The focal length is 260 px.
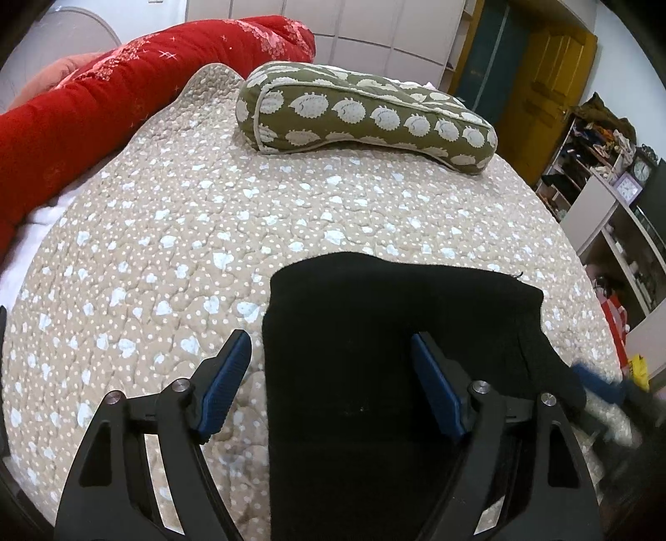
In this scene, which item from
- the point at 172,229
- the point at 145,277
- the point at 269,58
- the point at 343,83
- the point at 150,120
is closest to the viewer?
the point at 145,277

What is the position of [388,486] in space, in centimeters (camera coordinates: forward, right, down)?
(8.7, 2.7, 10.0)

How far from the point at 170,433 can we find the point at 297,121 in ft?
0.996

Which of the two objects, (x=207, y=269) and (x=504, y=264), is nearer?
(x=207, y=269)

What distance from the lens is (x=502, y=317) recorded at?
0.523 feet

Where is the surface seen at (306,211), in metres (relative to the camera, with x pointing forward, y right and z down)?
(0.232, -0.022, -0.057)

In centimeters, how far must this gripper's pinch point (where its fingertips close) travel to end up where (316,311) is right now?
1.6

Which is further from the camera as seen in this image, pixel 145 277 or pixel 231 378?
pixel 145 277

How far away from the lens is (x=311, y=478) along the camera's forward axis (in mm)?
88

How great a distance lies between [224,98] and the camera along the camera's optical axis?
1.292 feet

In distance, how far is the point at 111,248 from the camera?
0.166 m

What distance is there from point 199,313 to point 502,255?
298 millimetres

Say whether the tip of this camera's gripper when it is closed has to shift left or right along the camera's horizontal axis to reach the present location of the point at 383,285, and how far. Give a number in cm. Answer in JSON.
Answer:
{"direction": "right", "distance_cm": 3.1}

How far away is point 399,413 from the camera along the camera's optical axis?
0.356 ft

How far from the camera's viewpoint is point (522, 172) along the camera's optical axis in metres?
1.934

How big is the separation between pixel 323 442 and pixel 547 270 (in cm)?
32.7

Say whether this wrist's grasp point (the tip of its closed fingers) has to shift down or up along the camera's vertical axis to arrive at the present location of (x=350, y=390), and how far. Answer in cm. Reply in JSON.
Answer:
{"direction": "down", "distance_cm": 2.2}

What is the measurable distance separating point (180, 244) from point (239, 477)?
0.174 m

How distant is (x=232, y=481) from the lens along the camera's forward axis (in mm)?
93

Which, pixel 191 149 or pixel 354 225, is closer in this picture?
pixel 354 225

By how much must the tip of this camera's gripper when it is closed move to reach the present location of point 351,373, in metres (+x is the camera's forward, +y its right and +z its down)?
(-0.012, 0.011, 0.014)

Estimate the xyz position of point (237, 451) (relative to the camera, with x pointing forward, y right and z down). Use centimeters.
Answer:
(10.5, -4.8, 9.4)

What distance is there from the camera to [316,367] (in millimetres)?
120

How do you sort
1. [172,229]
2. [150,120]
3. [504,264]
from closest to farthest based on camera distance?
[172,229] < [504,264] < [150,120]

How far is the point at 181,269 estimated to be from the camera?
168mm

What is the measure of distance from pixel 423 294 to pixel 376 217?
115 millimetres

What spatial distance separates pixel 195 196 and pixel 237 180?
0.165 feet
